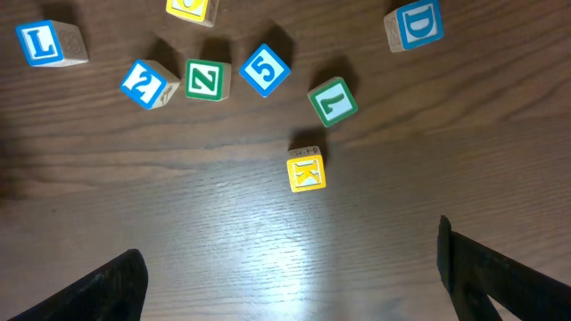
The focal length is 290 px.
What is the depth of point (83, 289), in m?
0.07
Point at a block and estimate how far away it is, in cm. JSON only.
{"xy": [50, 38], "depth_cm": 22.2}
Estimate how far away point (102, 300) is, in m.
0.07
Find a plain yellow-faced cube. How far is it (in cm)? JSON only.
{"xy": [306, 169], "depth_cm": 24.7}
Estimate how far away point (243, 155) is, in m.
0.28
